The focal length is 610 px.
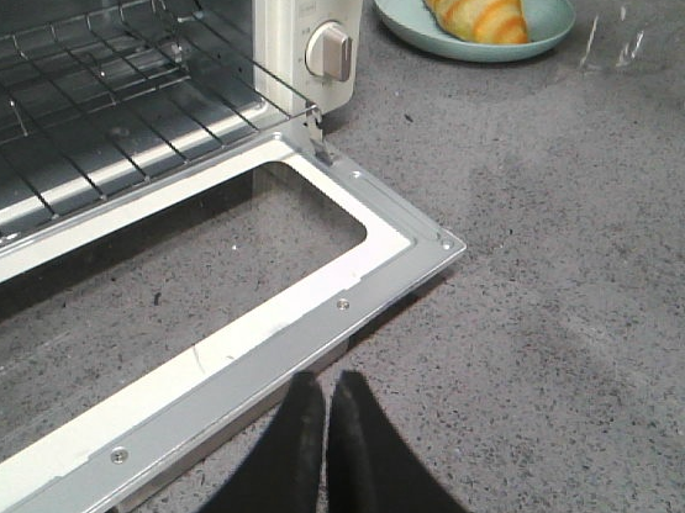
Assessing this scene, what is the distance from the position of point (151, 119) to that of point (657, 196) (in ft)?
1.161

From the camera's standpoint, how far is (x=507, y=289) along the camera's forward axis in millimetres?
363

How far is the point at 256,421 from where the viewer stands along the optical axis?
0.956 feet

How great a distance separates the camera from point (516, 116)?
50.0cm

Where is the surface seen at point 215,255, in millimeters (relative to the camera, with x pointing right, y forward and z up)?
(-77, 366, 0)

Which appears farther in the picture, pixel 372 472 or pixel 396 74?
pixel 396 74

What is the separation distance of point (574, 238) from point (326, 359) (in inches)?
7.75

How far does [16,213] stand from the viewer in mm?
322

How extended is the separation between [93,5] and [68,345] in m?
0.286

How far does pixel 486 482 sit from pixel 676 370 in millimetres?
129

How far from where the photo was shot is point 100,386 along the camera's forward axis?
0.298 metres

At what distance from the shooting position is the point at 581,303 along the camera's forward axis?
35.8 centimetres

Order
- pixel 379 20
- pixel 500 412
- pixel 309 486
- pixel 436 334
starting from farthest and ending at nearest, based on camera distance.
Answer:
pixel 379 20 → pixel 436 334 → pixel 500 412 → pixel 309 486

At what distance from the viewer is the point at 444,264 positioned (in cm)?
32.8

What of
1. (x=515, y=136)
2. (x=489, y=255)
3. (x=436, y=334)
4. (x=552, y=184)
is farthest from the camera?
(x=515, y=136)

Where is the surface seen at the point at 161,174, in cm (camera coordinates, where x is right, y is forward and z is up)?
(-10.8, 35.8, 4.9)

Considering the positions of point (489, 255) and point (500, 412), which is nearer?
point (500, 412)

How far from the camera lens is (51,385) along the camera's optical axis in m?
0.297

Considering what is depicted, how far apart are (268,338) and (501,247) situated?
176 millimetres

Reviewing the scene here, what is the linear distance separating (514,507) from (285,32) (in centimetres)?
28.5

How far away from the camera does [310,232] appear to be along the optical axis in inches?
15.19

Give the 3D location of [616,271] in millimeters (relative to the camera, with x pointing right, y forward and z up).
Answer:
(167, 378, -9)
